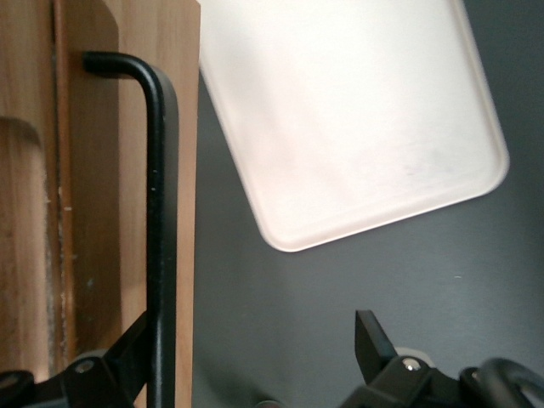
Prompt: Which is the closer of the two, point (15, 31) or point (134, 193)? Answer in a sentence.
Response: In this photo, of point (15, 31) and point (134, 193), the one closer to the camera is point (15, 31).

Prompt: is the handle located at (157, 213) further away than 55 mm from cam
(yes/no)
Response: yes

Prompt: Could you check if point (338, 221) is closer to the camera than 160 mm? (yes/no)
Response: no

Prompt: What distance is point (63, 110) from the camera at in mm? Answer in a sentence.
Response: Along the camera's viewing axis, point (63, 110) is 118 mm out.

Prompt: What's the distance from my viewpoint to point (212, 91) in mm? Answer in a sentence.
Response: The distance from the camera to point (212, 91) is 388 mm.

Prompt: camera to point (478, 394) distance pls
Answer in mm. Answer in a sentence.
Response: From where the picture was taken, point (478, 394) is about 83 mm away.

